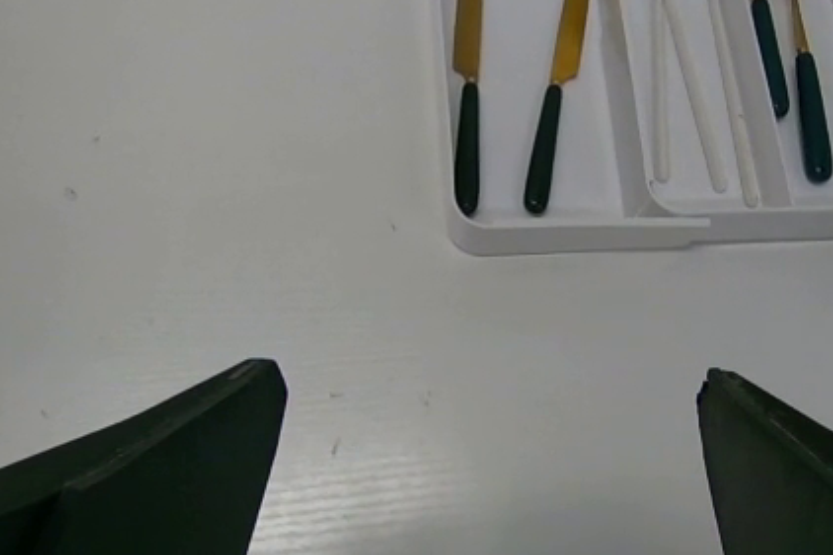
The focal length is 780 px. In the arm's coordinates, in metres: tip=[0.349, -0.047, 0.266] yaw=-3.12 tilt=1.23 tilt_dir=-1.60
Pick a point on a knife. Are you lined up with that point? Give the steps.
Knife: at (567, 56)
Going straight down, the gripper lands at: (433, 500)
Error right in the picture ≈ 0.067 m
Error up in the picture ≈ 0.257 m
Picture right, in the arm's axes = (cos(yaw), sin(yaw)) = (cos(-3.12), sin(-3.12)) = (-1.000, -0.022)
Picture up, in the arm's axes = (-sin(yaw), cos(yaw)) = (0.022, -1.000)
Move = error right * picture right + error up * picture up = 0.067 * (-1.000, -0.022) + 0.257 * (0.022, -1.000) = (-0.061, -0.258) m
New position = tip + move = (0.349, -0.047) + (-0.061, -0.258) = (0.288, -0.305) m
Length of the move = sqrt((-0.061)^2 + (-0.258)^2) = 0.265 m
Lined up (within 0.02 m)? 0.265 >= 0.02, so no
